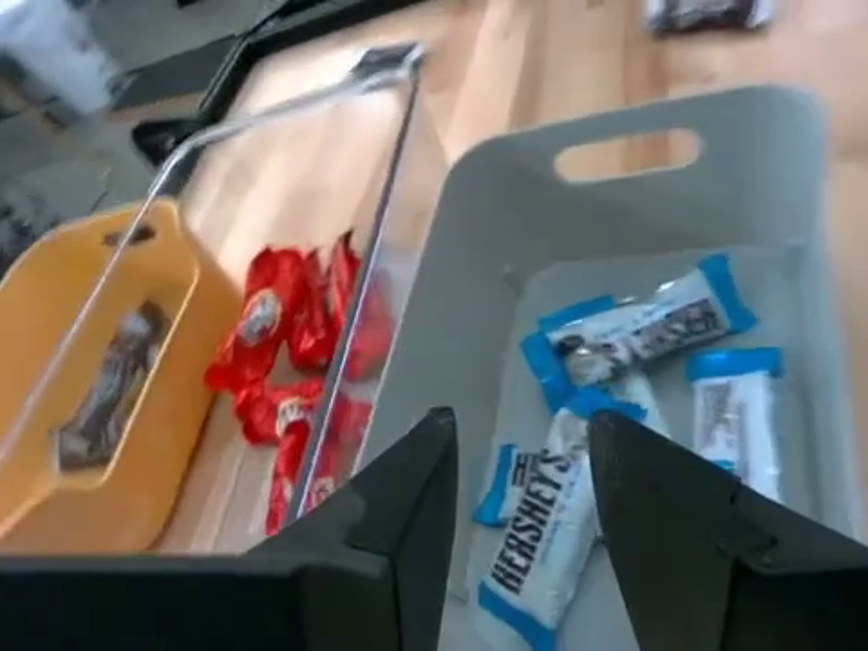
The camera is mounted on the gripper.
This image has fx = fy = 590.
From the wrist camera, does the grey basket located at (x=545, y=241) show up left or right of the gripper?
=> right
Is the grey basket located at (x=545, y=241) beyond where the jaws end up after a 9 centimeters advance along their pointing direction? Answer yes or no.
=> yes
